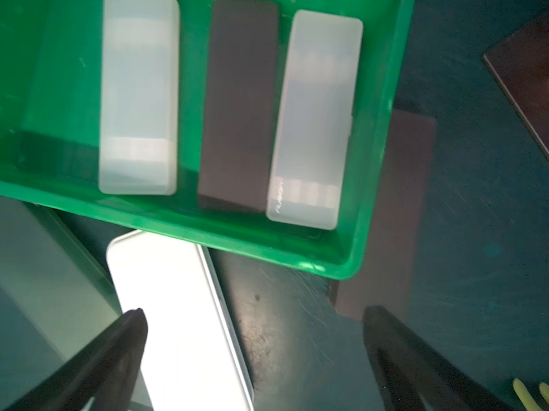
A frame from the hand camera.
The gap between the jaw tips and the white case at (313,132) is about 0.175 metres.
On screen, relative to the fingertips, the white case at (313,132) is higher.
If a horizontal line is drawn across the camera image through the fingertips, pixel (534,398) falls below it.
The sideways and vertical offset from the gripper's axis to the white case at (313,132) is 0.058 metres right and 0.041 metres up.
